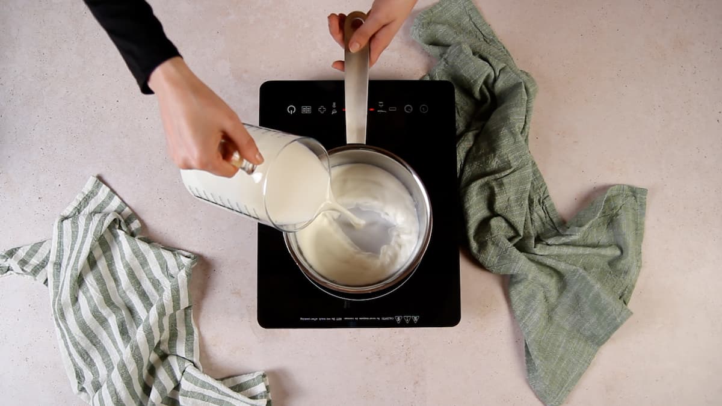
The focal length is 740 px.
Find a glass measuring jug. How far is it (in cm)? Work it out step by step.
Pixel: (271, 182)
Edge pixels: (186, 187), (329, 176)
Span in pixels = sqrt((329 - 186)^2 + (187 - 176)^2) = 143 px
Physical span: about 15.9 cm
Depth = focal length * physical span / span in pixels = 740 * 15.9 / 143 = 82.3 cm
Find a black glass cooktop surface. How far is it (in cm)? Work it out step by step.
Pixel: (403, 136)
Edge pixels: (355, 325), (383, 80)
Span in pixels = sqrt((383 - 355)^2 + (325 - 80)^2) = 247 px
Physical span: about 34.2 cm
Depth = focal length * physical span / span in pixels = 740 * 34.2 / 247 = 102.5 cm
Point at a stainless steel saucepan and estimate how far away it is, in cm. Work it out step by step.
Pixel: (372, 159)
Edge pixels: (357, 11), (376, 291)
Span in pixels = sqrt((376 - 357)^2 + (291 - 11)^2) = 281 px
Physical span: about 35.0 cm
Depth = focal length * physical span / span in pixels = 740 * 35.0 / 281 = 92.2 cm
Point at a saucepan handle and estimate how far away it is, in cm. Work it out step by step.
Pixel: (355, 82)
Edge pixels: (354, 11), (357, 143)
Span in pixels = sqrt((357 - 354)^2 + (143 - 11)^2) = 132 px
Physical span: about 16.2 cm
Depth = focal length * physical span / span in pixels = 740 * 16.2 / 132 = 90.8 cm
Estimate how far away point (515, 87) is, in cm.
104.7
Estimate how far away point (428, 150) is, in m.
1.039
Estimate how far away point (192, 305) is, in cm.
105.8
